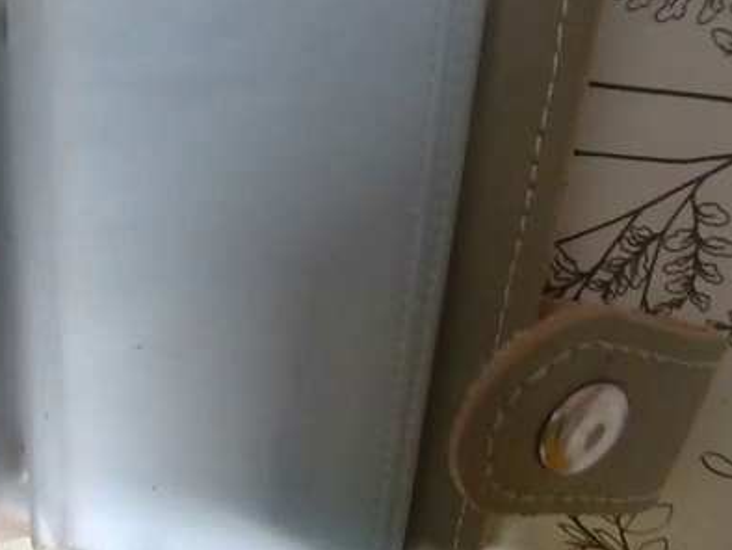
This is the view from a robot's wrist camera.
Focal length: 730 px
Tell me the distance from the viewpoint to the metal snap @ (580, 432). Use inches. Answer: ~3.4 in
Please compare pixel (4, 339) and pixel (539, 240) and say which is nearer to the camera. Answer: pixel (539, 240)
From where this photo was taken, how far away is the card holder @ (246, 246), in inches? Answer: ~3.6 in
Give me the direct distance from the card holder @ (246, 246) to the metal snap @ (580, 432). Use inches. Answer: ~1.8 in
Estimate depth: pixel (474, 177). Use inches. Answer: ~3.3 in
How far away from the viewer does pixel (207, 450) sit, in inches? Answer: ~3.9 in
